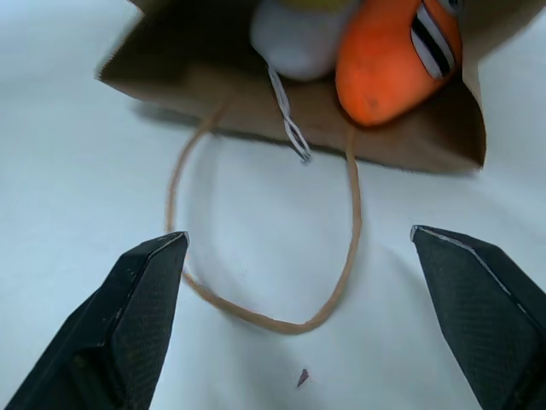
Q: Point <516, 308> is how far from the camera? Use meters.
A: Close to 0.061 meters.
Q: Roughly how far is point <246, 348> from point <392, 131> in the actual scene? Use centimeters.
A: Roughly 12.7 centimeters in a straight line.
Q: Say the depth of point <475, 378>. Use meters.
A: Close to 0.074 meters.
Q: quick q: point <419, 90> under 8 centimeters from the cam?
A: No.
